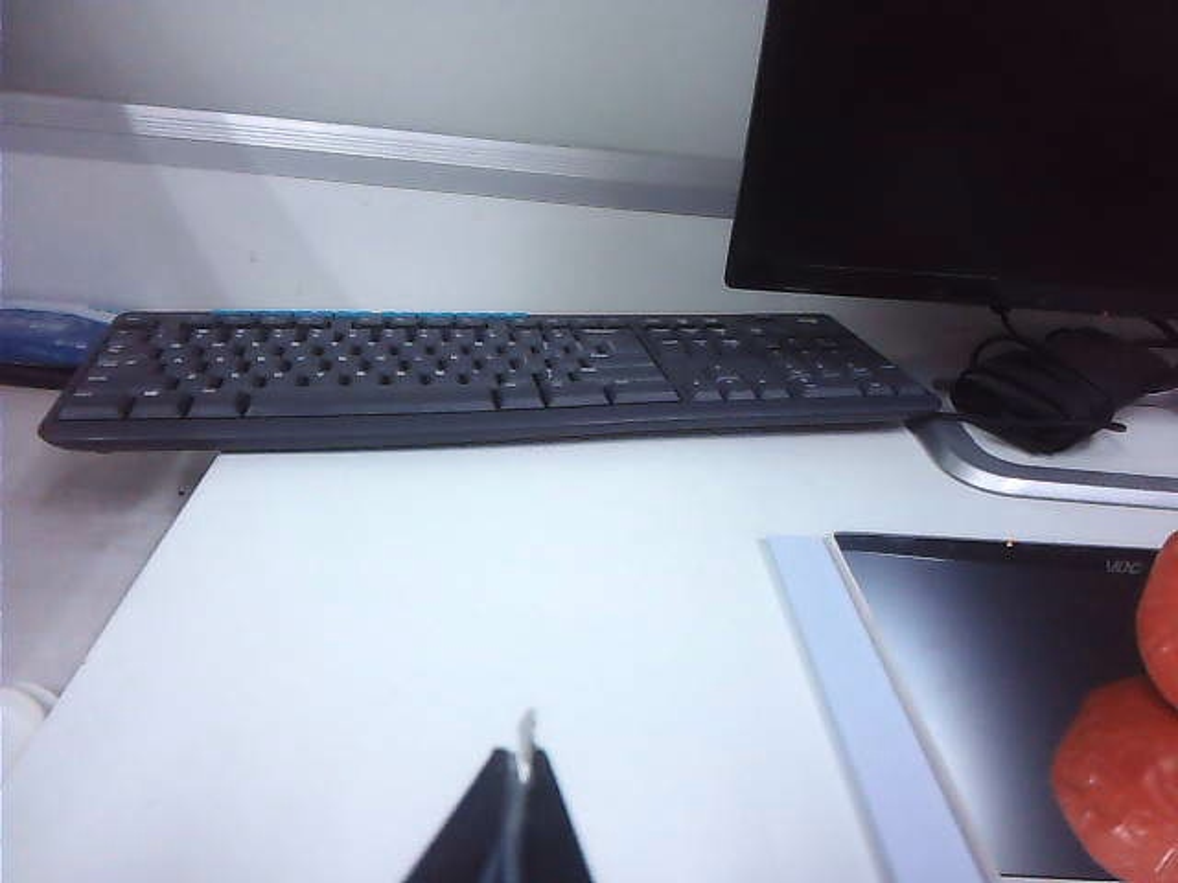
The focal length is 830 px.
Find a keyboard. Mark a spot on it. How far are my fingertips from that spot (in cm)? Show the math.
Where the fingertips would meet: at (522, 778), depth ≈ 9.5 cm
Keyboard: at (481, 368), depth ≈ 43.3 cm
Ahead = object depth − fingertip depth = 43.3 − 9.5 = 33.8 cm
Right of the fingertips ≈ -5.5 cm
Down from the fingertips ≈ -7.7 cm
Total distance = √(ahead² + right² + down²) = √(33.8² + (-5.5)² + (-7.7)²) = 35.1 cm
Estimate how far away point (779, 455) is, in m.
0.43
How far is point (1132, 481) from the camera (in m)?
0.43
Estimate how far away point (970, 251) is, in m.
0.41
